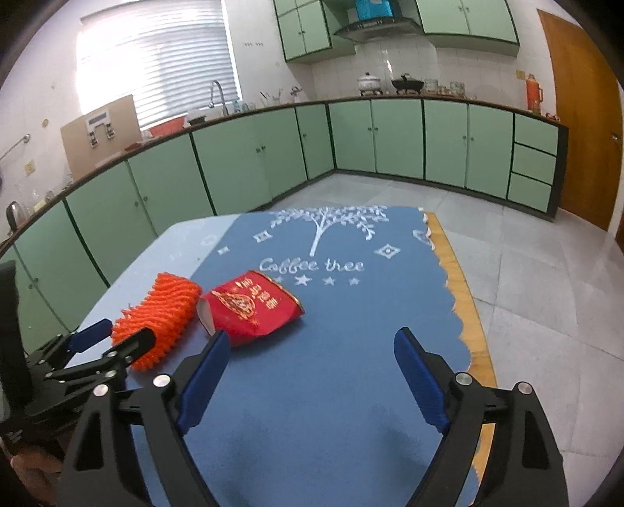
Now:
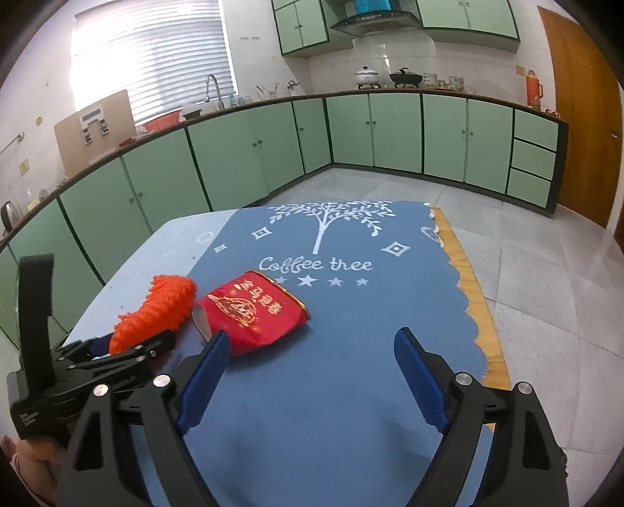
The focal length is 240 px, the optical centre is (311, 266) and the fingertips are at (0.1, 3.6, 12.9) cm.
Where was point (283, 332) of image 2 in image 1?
[279, 324]
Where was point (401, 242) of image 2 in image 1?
[393, 245]
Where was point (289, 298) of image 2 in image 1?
[285, 295]
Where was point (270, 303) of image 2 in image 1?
[268, 299]
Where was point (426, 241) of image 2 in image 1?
[417, 244]
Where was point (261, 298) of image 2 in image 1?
[260, 294]
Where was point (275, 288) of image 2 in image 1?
[273, 285]
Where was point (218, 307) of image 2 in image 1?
[221, 301]
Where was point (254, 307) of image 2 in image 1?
[253, 302]
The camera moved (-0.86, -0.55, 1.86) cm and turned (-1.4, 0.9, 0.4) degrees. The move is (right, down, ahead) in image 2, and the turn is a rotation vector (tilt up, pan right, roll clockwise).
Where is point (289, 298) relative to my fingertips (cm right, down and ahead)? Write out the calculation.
In image 1: (285, 295)
Lens distortion: small
Corrected for the turn = (285, 295) rotated by (1.4, -0.9, -0.4) degrees = (281, 289)
Parallax in y = 289 − 298 = -9 px, too small to triangulate
Estimated depth ≈ 19.5 cm
Right of the camera = (x − centre x) × depth / focal length = (289 − 311) × 19.5 / 240 = -1.8 cm
Down from the camera = (y − centre y) × depth / focal length = (298 − 266) × 19.5 / 240 = 2.6 cm
Offset = (right, down, depth) − fingertips = (-1.8, 2.6, 19.5) − (0.1, 3.6, 12.9) = (-1.9, -1.0, 6.6) cm
Between the fingers? no
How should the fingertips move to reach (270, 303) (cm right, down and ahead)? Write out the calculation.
In image 1: (268, 299)
Lens distortion: too large to triangulate
Estimated depth ≈ 19.9 cm
Right of the camera ≈ -3.5 cm
Down from the camera ≈ 3.2 cm
Offset = (right, down, depth) − fingertips = (-3.5, 3.2, 19.9) − (0.1, 3.6, 12.9) = (-3.6, -0.4, 7.0) cm
Between the fingers? no
